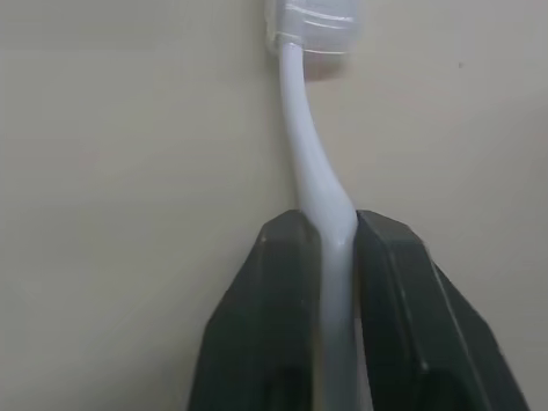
depth of pixel (371,288)
2.8 inches
How far from the camera would you say pixel (296,14) is?
4.4 inches
What's the distance to pixel (363,32) from the camera position?
4.6 inches
How far off is pixel (269,96) from whoever took this picture?
4.4 inches
Find the depth of pixel (327,281).
3.4 inches
distance camera pixel (319,87)
4.4 inches
Camera distance of pixel (307,51)?
4.4 inches
